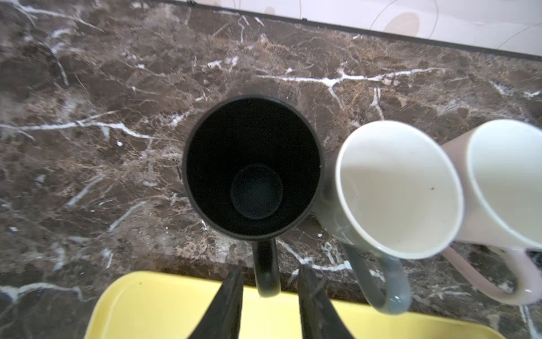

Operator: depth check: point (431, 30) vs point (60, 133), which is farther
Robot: Point (431, 30).
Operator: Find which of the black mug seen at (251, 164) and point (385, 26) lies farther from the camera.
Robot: Point (385, 26).
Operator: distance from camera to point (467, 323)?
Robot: 17.4cm.
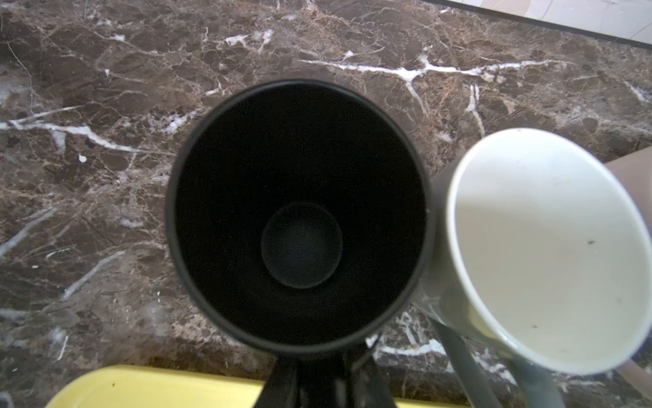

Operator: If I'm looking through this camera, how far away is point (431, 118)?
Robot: 21.8cm.
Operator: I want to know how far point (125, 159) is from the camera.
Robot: 17.9cm.
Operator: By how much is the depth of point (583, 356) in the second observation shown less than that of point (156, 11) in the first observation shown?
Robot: 20.2cm.
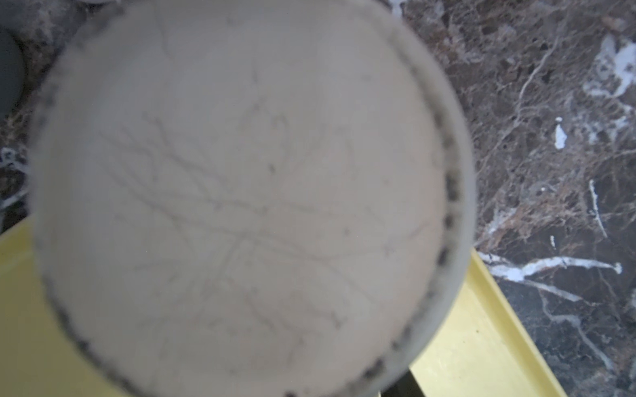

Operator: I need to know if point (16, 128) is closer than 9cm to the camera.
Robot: No.
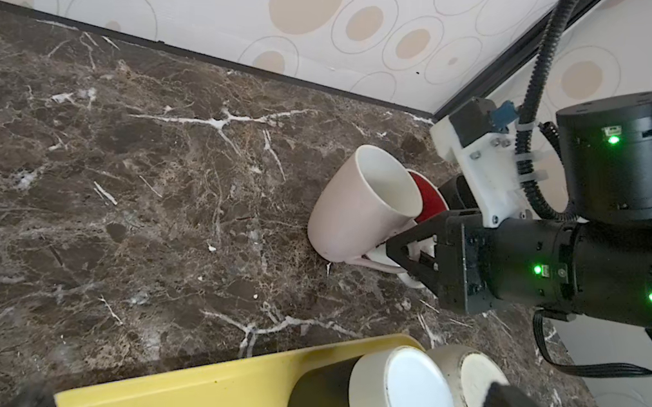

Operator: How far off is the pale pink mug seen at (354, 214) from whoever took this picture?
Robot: 41.3cm.
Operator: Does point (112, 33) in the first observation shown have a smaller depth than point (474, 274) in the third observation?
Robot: No.
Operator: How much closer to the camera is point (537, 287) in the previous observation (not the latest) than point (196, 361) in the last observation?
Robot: 21.0cm.
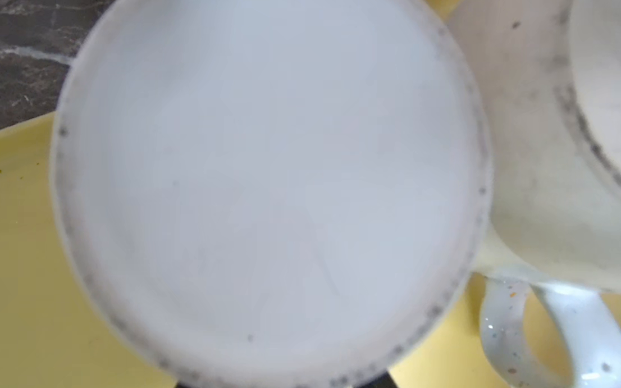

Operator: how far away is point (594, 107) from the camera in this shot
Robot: 7.4cm.
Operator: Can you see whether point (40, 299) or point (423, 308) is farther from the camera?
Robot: Point (40, 299).
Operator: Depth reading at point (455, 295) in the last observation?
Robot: 6.0cm.
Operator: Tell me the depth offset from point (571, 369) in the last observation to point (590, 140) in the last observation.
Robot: -4.1cm.
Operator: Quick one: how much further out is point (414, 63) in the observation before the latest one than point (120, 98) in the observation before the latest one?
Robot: 34.2cm.
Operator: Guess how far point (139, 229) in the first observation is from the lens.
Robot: 19.7cm.
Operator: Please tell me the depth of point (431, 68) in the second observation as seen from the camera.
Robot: 23.3cm.
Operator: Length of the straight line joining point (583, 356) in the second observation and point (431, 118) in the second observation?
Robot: 18.3cm.
